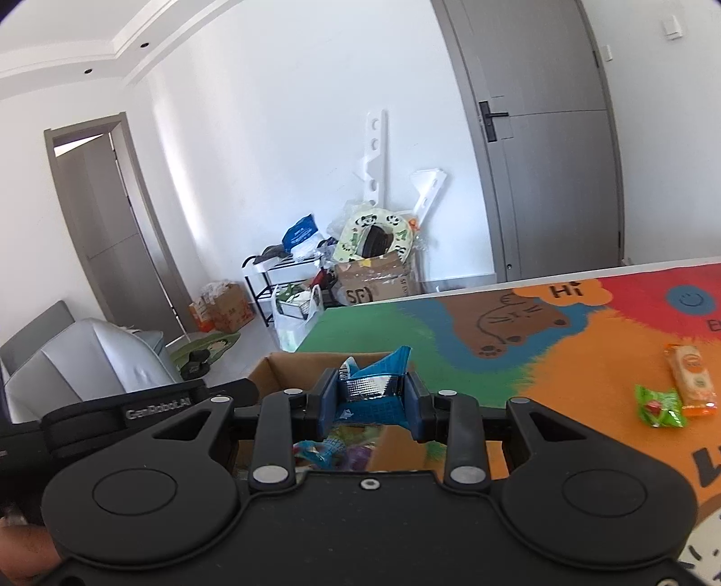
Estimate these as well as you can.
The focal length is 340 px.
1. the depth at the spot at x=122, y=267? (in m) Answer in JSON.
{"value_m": 2.12}
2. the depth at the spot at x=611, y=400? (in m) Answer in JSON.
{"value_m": 0.26}
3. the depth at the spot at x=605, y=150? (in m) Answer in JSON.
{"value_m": 1.41}
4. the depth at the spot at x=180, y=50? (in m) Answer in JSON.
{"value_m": 1.68}
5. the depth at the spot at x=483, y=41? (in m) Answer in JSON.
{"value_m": 1.33}
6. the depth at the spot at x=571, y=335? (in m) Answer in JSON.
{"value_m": 0.37}
